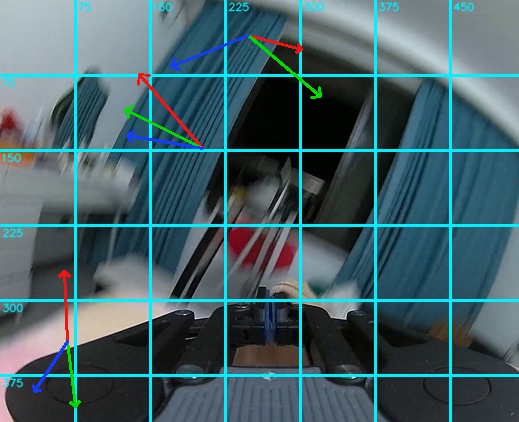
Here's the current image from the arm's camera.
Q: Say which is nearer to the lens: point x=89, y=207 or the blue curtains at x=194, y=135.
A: Point x=89, y=207 is in front.
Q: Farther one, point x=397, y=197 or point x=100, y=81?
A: Point x=397, y=197 is the more distant one.
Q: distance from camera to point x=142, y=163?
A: 1.79 meters or so.
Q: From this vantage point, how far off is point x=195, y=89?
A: Looks like 1.78 meters.
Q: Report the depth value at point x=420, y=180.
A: About 1.59 meters.
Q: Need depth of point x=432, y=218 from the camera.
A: Estimated at 1.58 meters.
